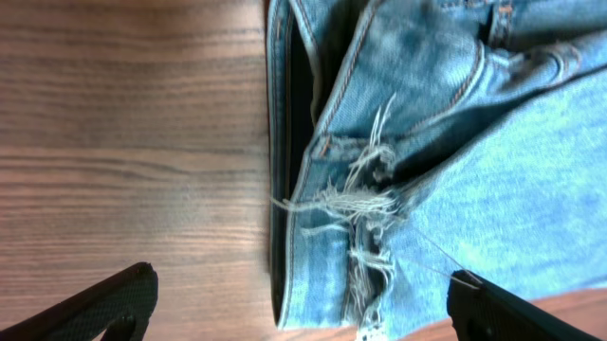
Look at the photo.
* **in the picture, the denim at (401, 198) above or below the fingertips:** above
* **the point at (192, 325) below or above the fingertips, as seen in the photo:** below
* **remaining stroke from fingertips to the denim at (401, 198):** 46 mm
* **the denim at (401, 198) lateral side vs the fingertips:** right
